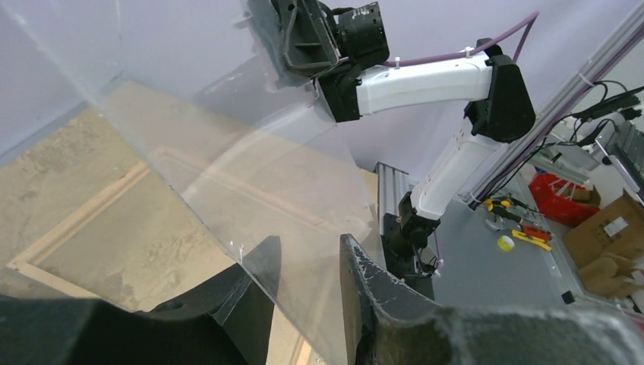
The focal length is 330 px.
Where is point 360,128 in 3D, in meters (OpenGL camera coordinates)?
(0.090, 0.153, -0.884)

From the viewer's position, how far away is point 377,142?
2.982 feet

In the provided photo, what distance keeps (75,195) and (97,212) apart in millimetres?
53

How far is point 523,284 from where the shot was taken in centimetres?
80.6

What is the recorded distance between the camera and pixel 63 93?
2.189 ft

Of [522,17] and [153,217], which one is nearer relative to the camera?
[153,217]

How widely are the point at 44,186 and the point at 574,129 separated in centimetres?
120.2

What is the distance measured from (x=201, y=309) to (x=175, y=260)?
54.1 cm

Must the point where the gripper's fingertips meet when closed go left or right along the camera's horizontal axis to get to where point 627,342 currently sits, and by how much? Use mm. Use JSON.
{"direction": "right", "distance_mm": 36}

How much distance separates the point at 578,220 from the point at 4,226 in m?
3.188

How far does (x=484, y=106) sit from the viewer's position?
46.9 centimetres

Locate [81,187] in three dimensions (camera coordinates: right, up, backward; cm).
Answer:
(-43.9, -0.3, -57.7)

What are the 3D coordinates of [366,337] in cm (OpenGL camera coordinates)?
(0.8, -2.9, -6.3)

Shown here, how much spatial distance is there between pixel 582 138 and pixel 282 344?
90.4 centimetres

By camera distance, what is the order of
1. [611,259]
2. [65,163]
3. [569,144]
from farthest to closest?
[611,259]
[569,144]
[65,163]

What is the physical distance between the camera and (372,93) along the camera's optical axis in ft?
1.467

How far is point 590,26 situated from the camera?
66.0cm

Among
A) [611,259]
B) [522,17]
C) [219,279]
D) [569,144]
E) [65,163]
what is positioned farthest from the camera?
[611,259]

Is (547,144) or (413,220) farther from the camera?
(547,144)

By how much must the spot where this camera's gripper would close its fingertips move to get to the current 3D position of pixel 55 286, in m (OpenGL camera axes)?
(-0.371, -0.116, -0.303)

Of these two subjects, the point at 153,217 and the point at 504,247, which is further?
the point at 504,247

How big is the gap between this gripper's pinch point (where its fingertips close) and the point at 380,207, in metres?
0.691

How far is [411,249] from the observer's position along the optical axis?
67.4 cm

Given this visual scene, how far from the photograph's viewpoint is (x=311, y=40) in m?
0.325

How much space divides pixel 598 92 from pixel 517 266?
450mm

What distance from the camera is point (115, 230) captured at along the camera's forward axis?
0.546 metres

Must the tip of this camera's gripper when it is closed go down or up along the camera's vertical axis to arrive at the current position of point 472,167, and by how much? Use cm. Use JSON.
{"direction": "up", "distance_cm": 5.5}
